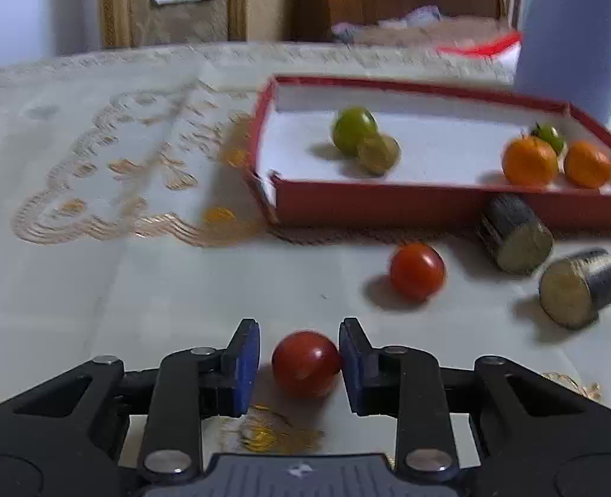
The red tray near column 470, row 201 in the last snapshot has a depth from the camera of twenty-three centimetres.
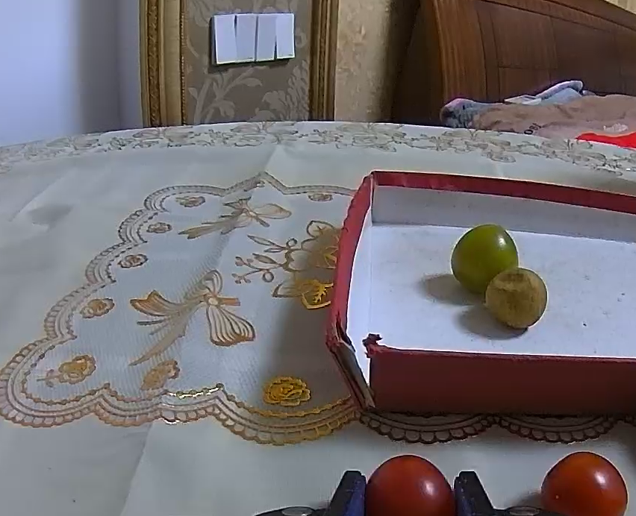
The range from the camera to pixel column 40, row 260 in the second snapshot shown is thirty-two centimetres.
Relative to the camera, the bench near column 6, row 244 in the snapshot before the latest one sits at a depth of twenty-two centimetres.
